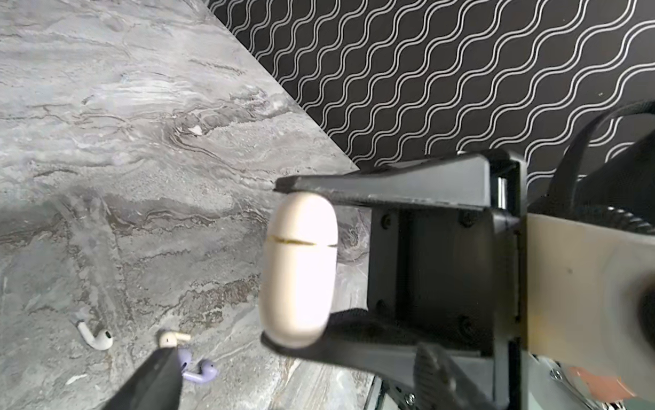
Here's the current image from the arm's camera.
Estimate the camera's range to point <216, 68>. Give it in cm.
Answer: 64.6 centimetres
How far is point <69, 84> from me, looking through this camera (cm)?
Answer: 42.0 centimetres
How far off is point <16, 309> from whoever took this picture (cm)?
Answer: 28.2 centimetres
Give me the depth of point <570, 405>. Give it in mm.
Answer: 760 millimetres
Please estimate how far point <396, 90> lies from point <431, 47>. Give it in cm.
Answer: 9.7 centimetres
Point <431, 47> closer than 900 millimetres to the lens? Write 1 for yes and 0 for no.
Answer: 1
